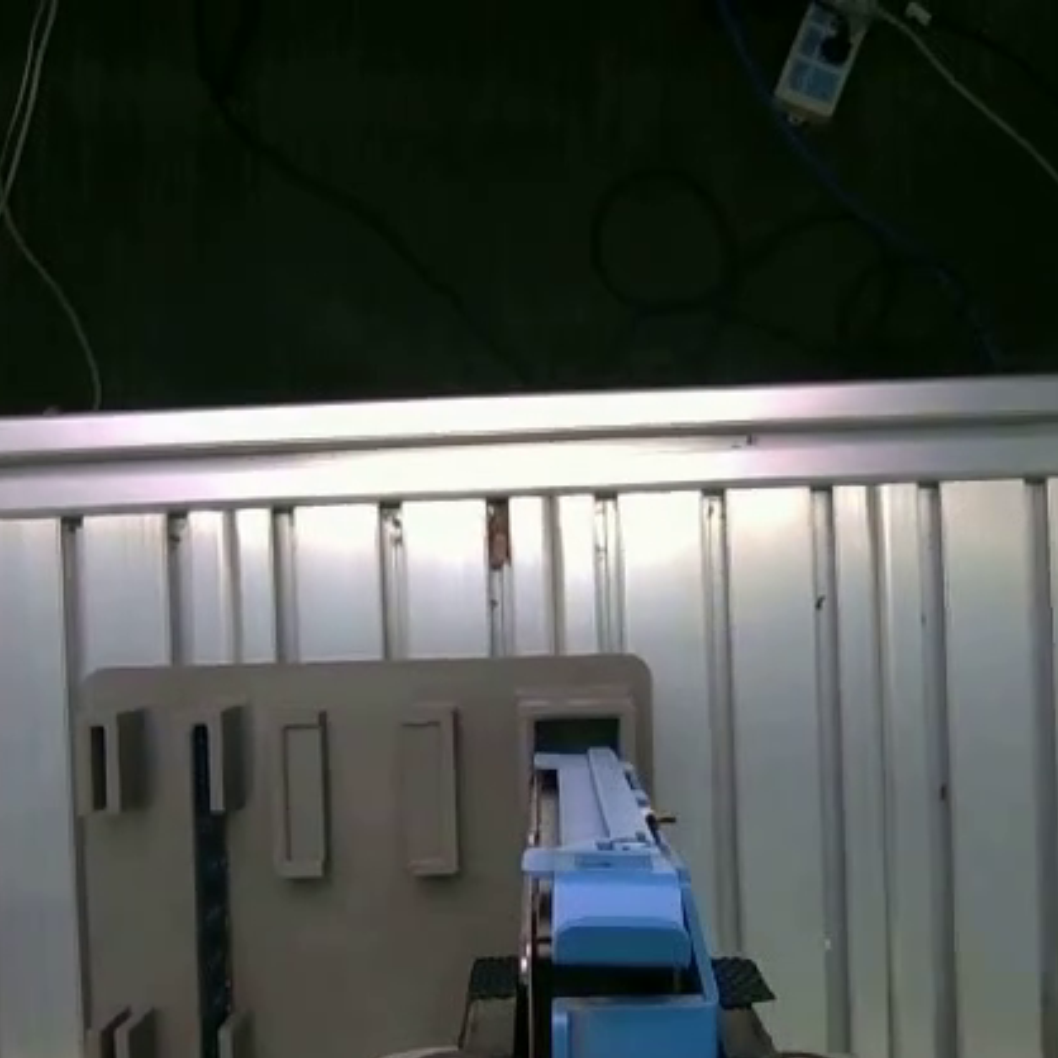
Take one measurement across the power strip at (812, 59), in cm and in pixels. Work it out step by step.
Actual size ≈ 7.5 cm
Edge pixels: (791, 51), (850, 75)
Size in the image = √((850 - 791)² + (75 - 51)²) = 64 px
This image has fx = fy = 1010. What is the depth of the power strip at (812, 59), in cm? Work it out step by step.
Distance from the camera = focal length · actual size / size in the image = 1010 · 7.5 / 64 = 118.4 cm
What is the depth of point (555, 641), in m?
0.37
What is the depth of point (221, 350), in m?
1.21
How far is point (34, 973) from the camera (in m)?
0.37
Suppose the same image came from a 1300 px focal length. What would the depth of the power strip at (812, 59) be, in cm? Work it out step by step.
Distance from the camera = focal length · actual size / size in the image = 1300 · 7.5 / 64 = 152.3 cm
